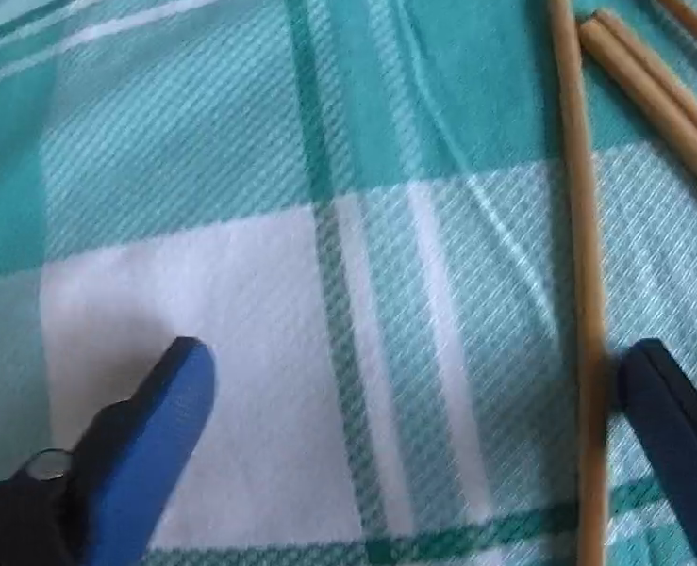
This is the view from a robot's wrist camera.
does point column 684, row 262 exceed 20 cm in distance from the camera
(yes/no) No.
does point column 435, row 32 exceed 11 cm in distance from the camera
(yes/no) Yes.
does point column 134, row 196 exceed 7 cm in distance from the camera
(yes/no) Yes.
